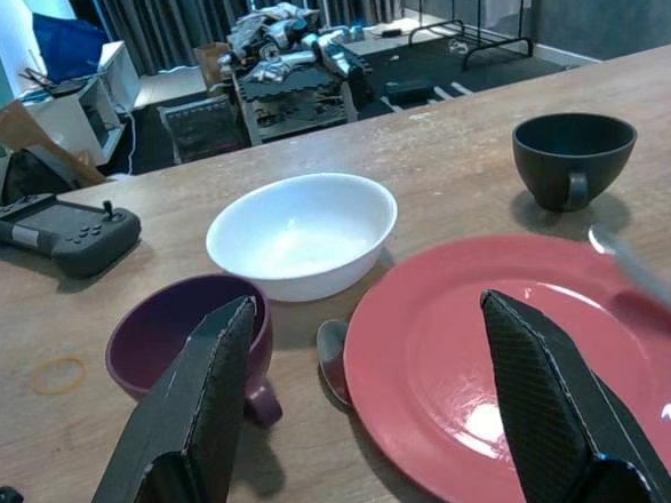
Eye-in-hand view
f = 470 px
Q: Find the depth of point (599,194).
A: 16.2 inches
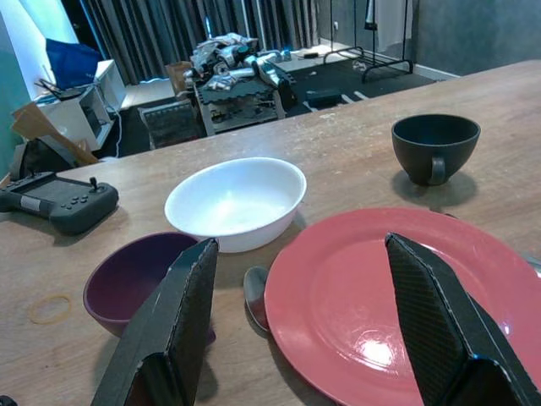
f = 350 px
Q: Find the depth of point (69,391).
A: 10.5 inches
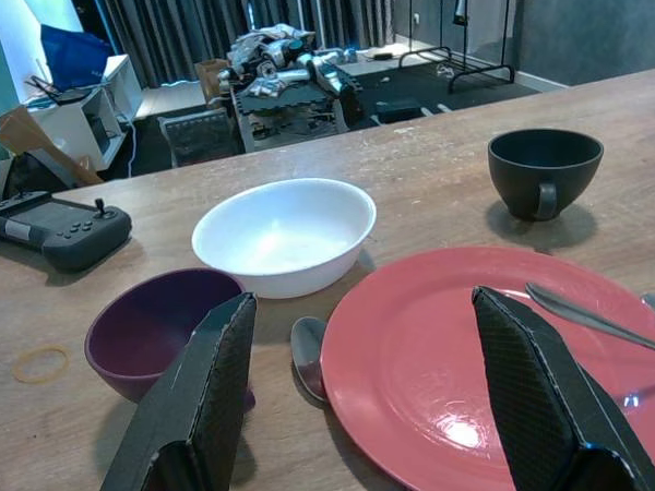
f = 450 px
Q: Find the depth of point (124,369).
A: 10.7 inches
